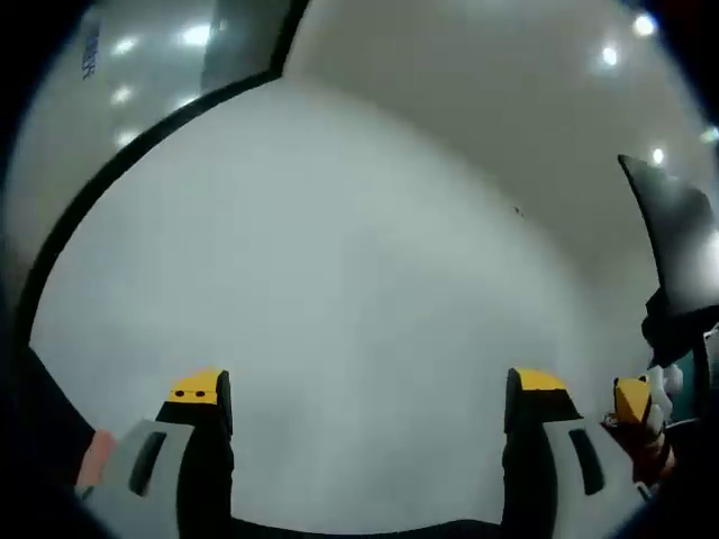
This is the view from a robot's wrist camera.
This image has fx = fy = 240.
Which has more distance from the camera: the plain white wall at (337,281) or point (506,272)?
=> point (506,272)
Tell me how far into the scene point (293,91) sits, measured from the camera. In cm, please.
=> 86.8 cm
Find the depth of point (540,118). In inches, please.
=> 34.7 in
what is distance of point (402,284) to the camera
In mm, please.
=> 595 mm
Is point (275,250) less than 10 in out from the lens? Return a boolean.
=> false
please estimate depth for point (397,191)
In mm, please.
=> 780 mm
